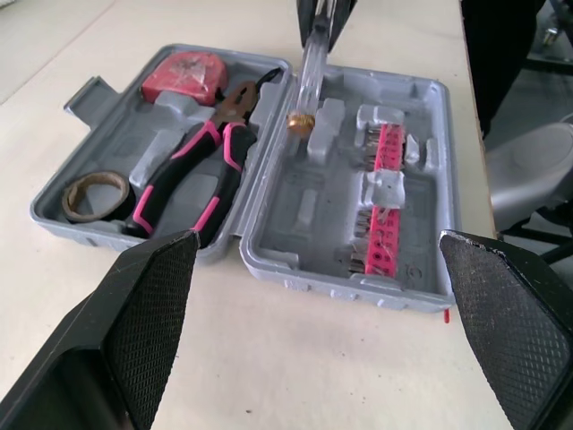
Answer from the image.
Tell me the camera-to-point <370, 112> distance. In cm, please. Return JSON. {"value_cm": 26.7}
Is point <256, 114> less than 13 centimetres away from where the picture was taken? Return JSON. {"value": false}
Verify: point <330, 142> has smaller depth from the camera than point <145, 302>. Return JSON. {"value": false}
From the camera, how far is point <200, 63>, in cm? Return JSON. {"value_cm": 29.2}
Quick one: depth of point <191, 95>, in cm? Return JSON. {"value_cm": 27.6}
